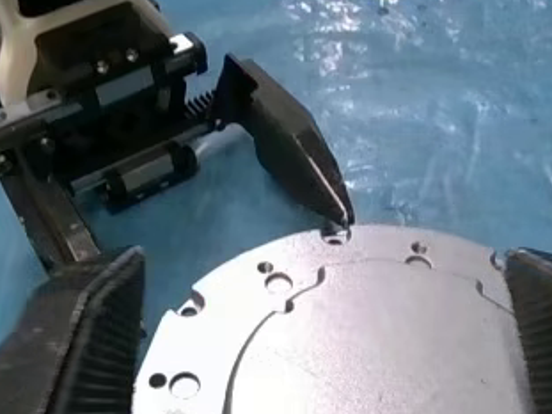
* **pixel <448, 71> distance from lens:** 0.28 m
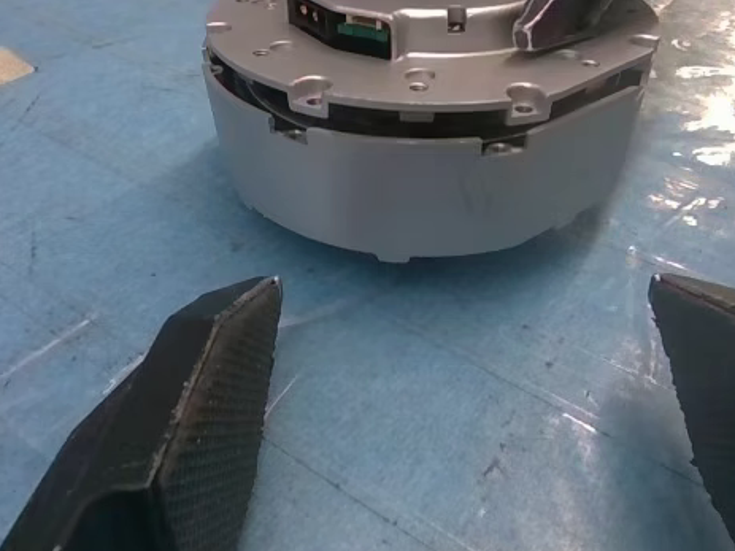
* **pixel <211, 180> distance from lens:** 0.15 m
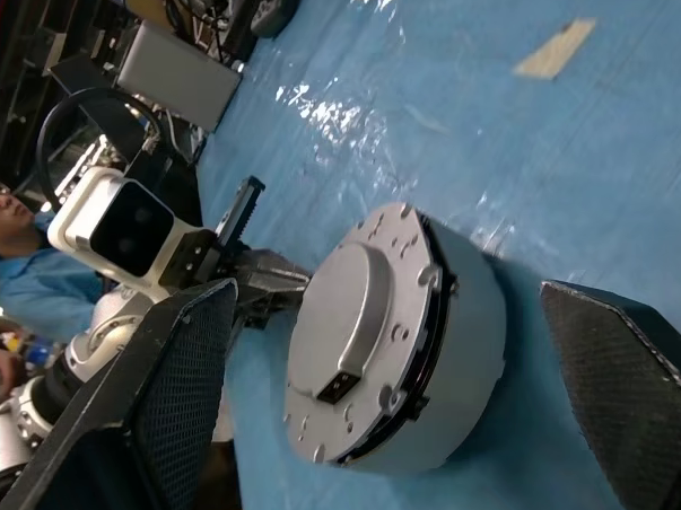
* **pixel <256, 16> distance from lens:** 0.64 m
